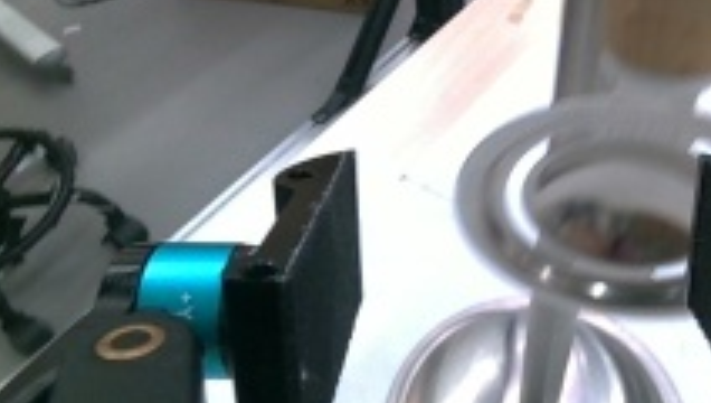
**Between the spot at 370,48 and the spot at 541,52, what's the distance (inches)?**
34.0 in.

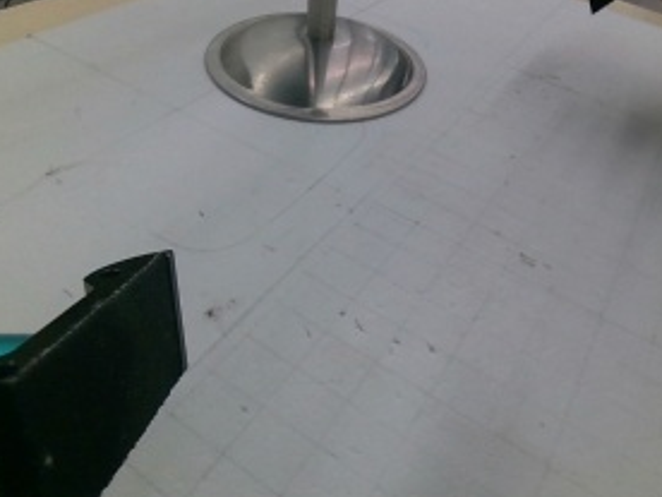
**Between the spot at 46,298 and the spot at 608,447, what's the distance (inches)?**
8.6 in.

